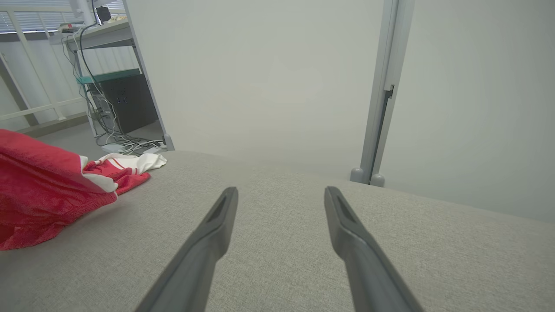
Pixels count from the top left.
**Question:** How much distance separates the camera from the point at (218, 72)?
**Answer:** 79.3 cm

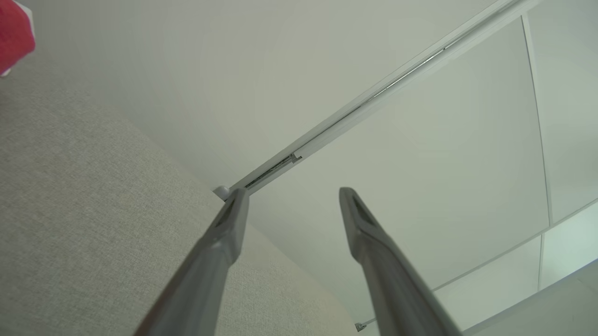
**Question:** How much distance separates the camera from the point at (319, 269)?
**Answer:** 100.6 cm

